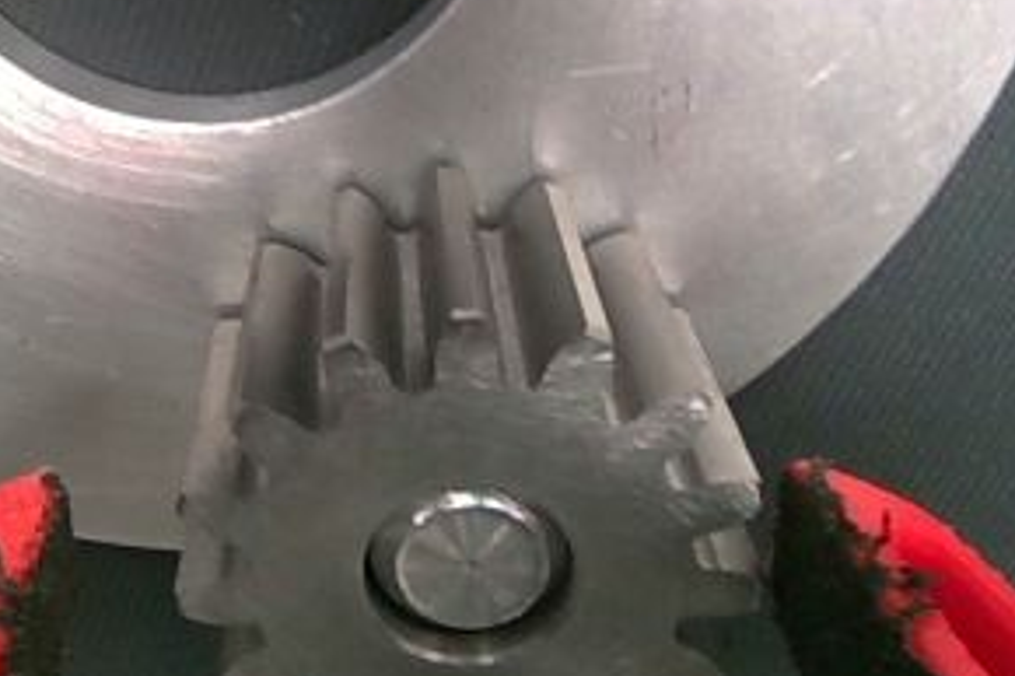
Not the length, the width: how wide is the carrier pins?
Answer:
13 mm.
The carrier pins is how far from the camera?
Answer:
91 mm.
